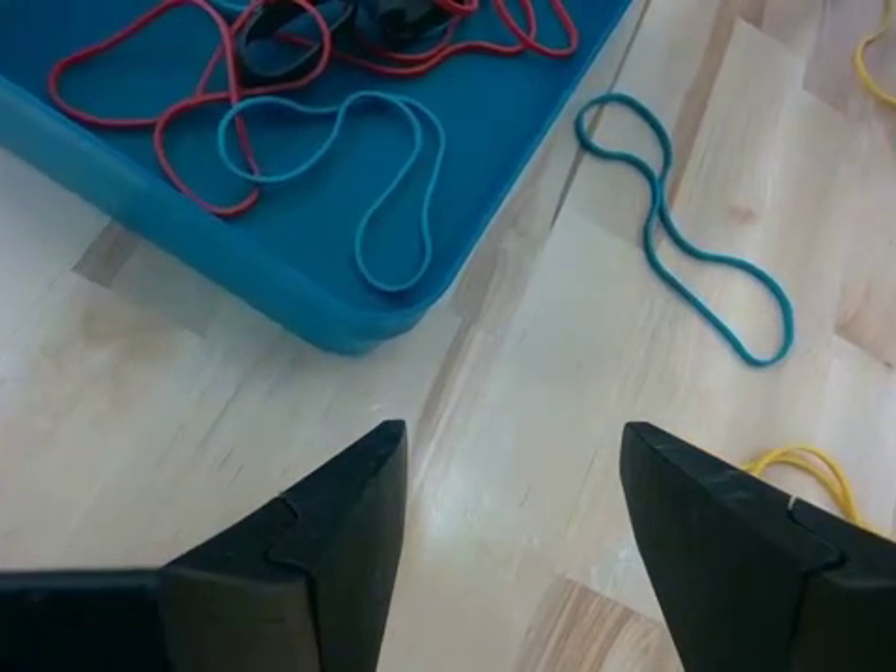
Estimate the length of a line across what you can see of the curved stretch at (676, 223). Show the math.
Real size ≈ 13.6 cm
Opposite edges: (587, 102), (778, 361)
Apparent size = sqrt((778 - 587)^2 + (361 - 102)^2) = 322 px
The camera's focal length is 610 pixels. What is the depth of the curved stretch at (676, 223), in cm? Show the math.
Distance from the camera = focal length * real size / apparent size = 610 * 13.6 / 322 = 25.8 cm
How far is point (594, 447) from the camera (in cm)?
21.7
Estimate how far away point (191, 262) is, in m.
0.188
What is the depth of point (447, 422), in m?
0.204
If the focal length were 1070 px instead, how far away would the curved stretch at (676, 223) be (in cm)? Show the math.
Distance from the camera = focal length * real size / apparent size = 1070 * 13.6 / 322 = 45.2 cm
